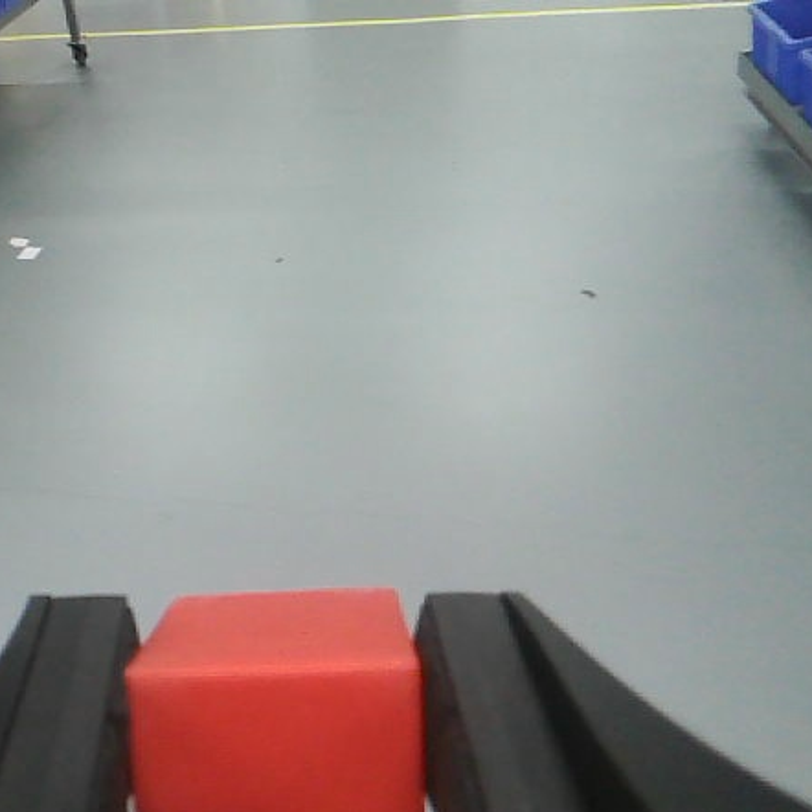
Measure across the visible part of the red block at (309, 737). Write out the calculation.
Real size ≈ 3.3 cm
Opposite edges: (131, 742), (421, 734)
Apparent size = √((421 − 131)² + (742 − 734)²) = 290 px
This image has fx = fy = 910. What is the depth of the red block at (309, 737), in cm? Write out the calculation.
Depth = focal length × real size ÷ apparent size = 910 × 3.3 ÷ 290 = 10.4 cm
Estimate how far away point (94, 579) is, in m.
1.442
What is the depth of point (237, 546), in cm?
146.0
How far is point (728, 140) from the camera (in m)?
2.419
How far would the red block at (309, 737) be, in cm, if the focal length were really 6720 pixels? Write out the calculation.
Depth = focal length × real size ÷ apparent size = 6720 × 3.3 ÷ 290 = 76.5 cm
